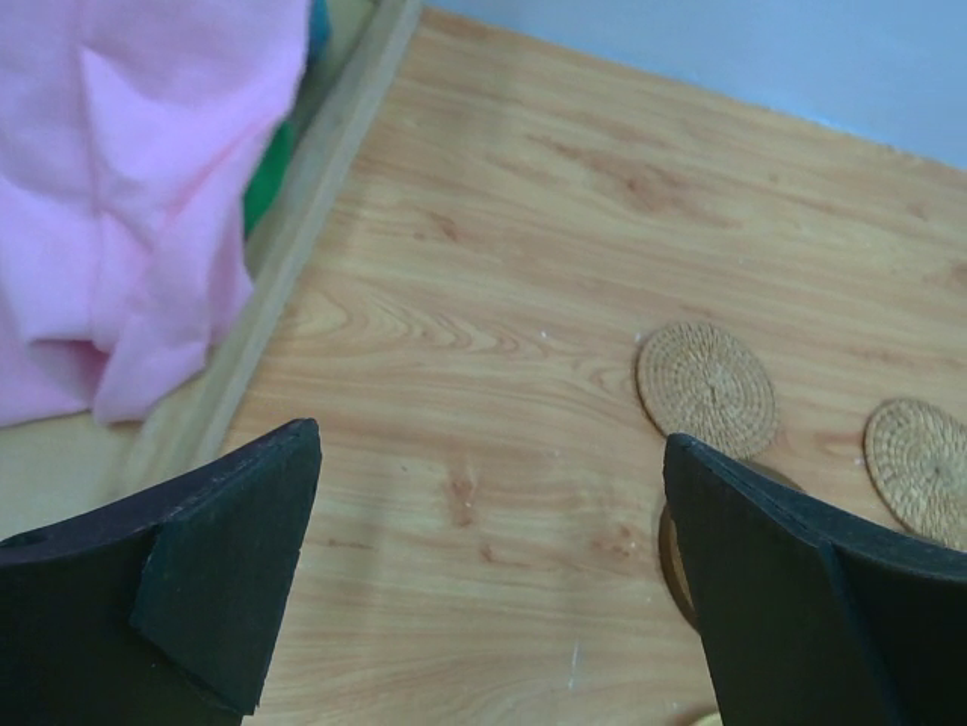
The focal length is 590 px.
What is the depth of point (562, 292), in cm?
38.9
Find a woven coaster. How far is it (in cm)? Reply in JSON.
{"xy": [914, 445], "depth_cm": 39.3}
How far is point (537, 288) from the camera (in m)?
0.385
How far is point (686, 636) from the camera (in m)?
0.300
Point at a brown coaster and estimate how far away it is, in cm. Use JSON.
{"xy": [703, 384], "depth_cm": 37.2}
